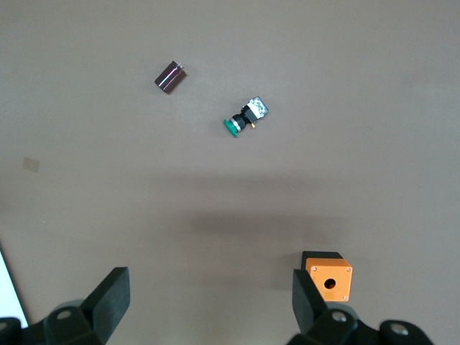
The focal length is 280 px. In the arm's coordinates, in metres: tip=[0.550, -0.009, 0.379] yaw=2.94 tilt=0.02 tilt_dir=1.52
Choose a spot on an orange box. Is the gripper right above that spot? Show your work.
Orange box: pixel (329, 273)
Spot straight below the gripper: (223, 178)
Offset right in the image: about 0.194 m
Offset up in the image: about -0.172 m
Image right, in the arm's axes = (cos(yaw), sin(yaw)) = (cos(2.94), sin(2.94)) = (-0.980, 0.200)
Image up, in the arm's axes = (-sin(yaw), cos(yaw)) = (-0.200, -0.980)
Move = offset right * image right + offset up * image up = 0.194 * (-0.980, 0.200) + (-0.172) * (-0.200, -0.980) = (-0.156, 0.207) m
Target = tip + move = (0.550, -0.009) + (-0.156, 0.207) = (0.394, 0.198) m
Length of the move = sqrt((-0.156)^2 + 0.207^2) = 0.259 m
Lined up (within 0.02 m)? 0.259 >= 0.02, so no
